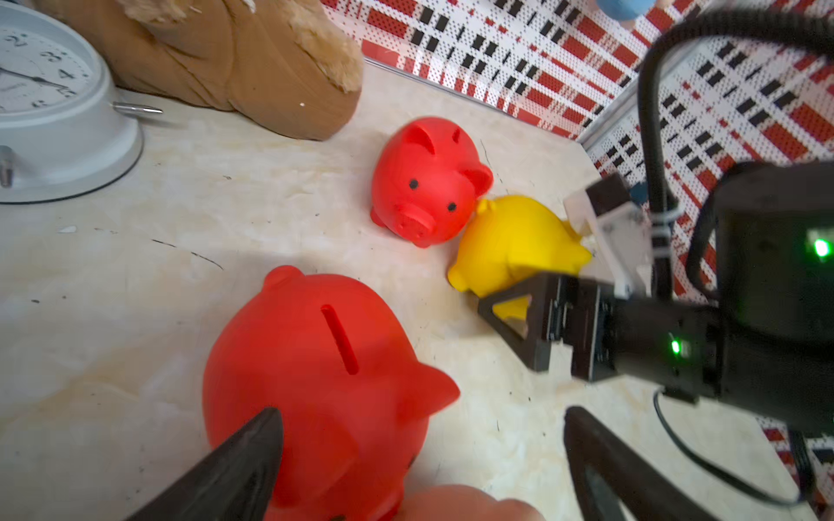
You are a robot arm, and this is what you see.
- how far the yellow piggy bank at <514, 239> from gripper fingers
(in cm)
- ~20.0 centimetres
